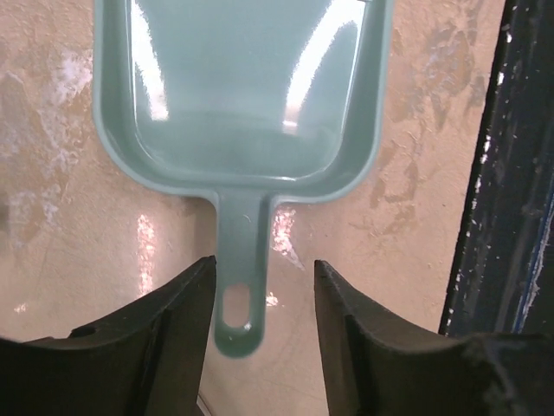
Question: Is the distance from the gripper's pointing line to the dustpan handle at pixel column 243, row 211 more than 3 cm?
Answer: no

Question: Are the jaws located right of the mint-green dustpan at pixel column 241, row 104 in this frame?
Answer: yes

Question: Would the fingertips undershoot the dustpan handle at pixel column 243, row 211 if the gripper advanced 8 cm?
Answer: no

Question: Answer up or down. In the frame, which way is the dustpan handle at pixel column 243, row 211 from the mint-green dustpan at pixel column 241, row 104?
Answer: down

